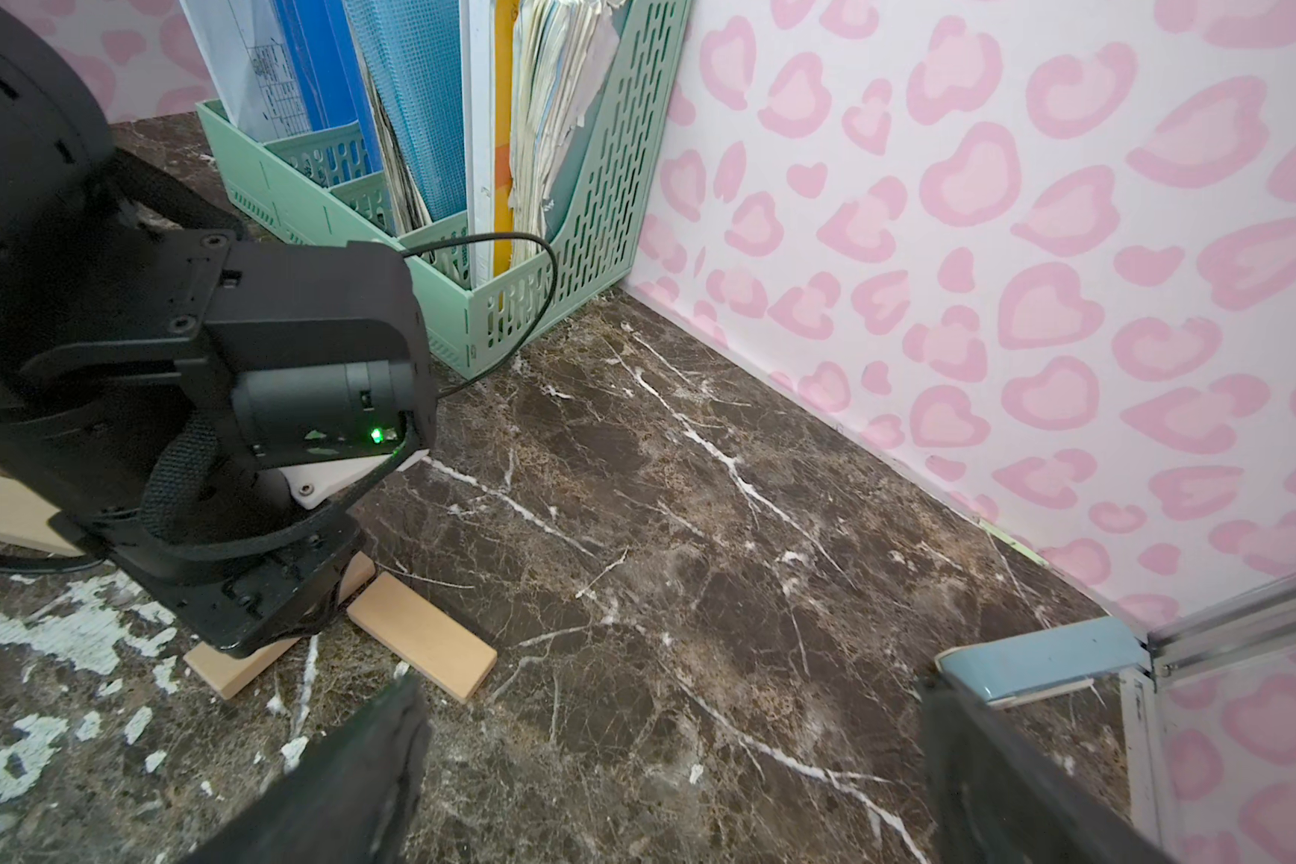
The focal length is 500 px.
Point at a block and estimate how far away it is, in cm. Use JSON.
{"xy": [405, 623], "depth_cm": 30.6}
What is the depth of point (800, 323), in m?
0.540
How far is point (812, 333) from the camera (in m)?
0.539
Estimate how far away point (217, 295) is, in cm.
15.0
